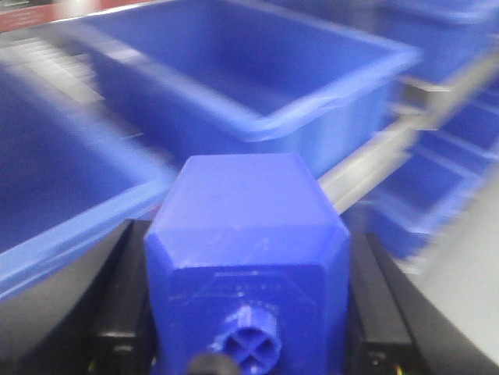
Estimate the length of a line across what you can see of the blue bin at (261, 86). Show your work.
True size ≈ 46.0 cm
Opposite edges: (95, 69), (387, 99)
Size in the image = √((387 − 95)² + (99 − 69)²) = 294 px
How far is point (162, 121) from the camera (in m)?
0.54
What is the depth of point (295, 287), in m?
0.08
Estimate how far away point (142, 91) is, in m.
0.55
